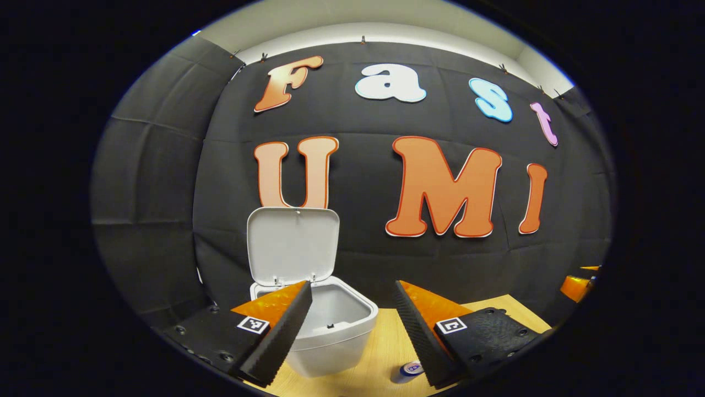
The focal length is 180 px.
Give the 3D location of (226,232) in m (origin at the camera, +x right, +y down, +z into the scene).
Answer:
(-0.512, 0.151, 0.567)

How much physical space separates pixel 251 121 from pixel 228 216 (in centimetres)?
46.5

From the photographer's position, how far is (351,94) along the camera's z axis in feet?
1.684

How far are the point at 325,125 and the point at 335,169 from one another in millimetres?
182

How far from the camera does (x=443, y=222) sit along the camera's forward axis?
462 millimetres

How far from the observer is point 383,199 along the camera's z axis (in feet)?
1.617

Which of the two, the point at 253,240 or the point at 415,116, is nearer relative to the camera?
the point at 253,240

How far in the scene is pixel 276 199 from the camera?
57.7 cm

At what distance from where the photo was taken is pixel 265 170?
0.579 metres

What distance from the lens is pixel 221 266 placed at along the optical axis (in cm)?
55.6

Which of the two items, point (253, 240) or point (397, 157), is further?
point (397, 157)

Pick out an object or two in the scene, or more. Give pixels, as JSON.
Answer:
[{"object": "wooden table", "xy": [519, 309]}]

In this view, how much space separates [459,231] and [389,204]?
0.801ft

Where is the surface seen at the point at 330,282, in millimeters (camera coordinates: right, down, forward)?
(-56, 244, 408)

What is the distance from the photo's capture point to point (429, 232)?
0.475 m

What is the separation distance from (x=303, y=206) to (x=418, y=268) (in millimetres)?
433

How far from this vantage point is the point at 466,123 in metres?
0.436
